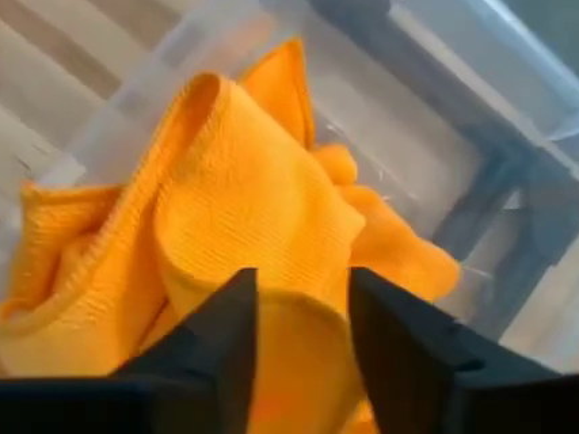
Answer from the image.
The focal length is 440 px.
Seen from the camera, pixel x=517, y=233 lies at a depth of 13 inches.
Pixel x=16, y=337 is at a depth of 5 inches.
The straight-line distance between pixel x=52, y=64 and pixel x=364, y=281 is 11 inches.
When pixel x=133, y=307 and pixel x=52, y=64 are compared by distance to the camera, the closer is pixel x=133, y=307.
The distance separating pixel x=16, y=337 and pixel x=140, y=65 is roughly 8 inches.
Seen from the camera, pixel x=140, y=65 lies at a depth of 11 inches.
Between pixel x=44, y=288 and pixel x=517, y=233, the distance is 12 inches.
